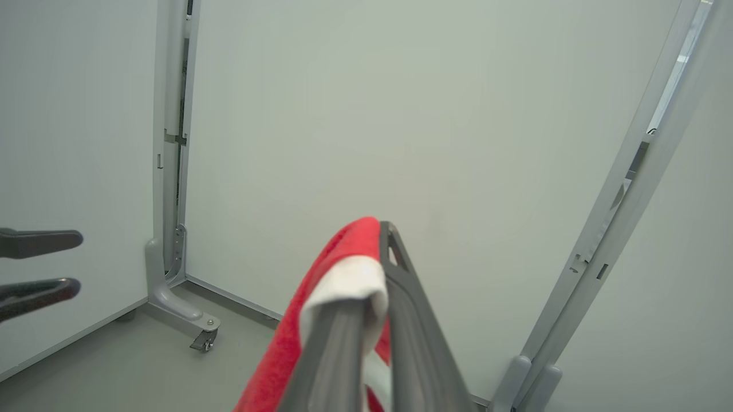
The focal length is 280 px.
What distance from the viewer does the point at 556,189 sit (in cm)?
54.1

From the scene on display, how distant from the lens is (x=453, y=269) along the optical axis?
0.628 metres

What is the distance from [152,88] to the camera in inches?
23.01

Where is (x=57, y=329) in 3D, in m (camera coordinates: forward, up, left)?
(0.531, -0.251, 0.623)

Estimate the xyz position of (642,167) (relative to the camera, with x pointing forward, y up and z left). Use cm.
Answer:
(49.8, 7.0, -51.1)

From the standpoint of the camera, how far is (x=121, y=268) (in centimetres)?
63.4

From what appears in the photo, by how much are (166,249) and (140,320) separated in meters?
0.202

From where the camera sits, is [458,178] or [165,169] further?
[165,169]

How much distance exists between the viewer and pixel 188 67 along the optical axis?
0.671m

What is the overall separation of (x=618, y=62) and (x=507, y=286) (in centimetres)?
47.0

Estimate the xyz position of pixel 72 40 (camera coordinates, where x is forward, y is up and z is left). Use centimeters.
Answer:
(43.4, 27.5, 48.7)

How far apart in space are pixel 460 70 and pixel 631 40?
29.0cm

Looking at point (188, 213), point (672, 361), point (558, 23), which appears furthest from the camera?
point (188, 213)

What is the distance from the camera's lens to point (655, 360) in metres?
0.550

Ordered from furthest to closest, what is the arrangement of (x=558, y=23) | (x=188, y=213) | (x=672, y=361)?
(x=188, y=213)
(x=672, y=361)
(x=558, y=23)

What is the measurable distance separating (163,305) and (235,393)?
0.986 ft

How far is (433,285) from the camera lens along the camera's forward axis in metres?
0.646

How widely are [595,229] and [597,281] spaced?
11.1 cm

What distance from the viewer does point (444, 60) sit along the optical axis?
54.3 cm

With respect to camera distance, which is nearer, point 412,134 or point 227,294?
point 412,134

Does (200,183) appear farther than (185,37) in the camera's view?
Yes

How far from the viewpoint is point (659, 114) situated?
47.3 cm

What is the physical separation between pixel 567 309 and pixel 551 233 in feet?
0.575
